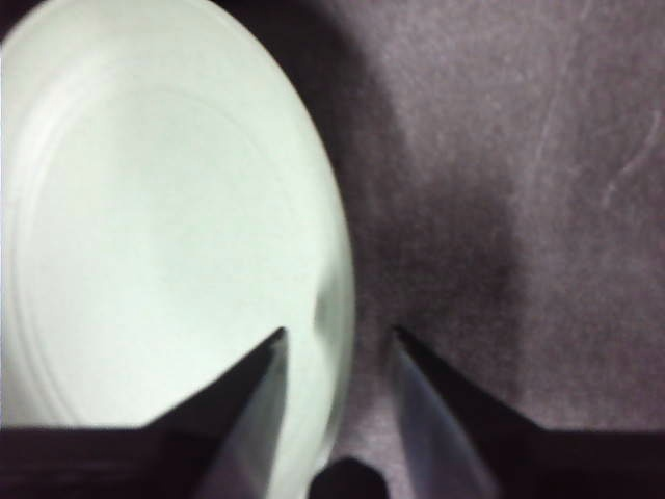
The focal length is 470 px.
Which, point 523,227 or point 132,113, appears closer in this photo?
point 523,227

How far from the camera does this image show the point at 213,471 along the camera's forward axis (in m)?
0.074

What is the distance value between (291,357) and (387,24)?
0.101m

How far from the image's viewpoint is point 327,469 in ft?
0.276

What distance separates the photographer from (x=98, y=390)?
18.3 centimetres

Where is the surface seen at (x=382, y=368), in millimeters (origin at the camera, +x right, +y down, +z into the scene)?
(13, 36, 141)

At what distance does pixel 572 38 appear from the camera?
0.115m

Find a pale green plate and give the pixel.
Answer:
(156, 228)

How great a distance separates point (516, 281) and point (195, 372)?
105mm

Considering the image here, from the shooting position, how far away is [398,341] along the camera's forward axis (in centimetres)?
11.9

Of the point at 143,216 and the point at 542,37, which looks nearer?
the point at 542,37

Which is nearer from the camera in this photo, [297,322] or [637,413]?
[637,413]

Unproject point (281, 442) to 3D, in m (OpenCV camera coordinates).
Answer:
(-0.018, 0.059, 0.142)

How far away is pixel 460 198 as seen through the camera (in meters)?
0.128

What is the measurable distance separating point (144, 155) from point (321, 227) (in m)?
0.073

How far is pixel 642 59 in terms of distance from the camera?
108 mm

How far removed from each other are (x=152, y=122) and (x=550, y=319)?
0.450 ft

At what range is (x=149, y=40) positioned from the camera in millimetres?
150
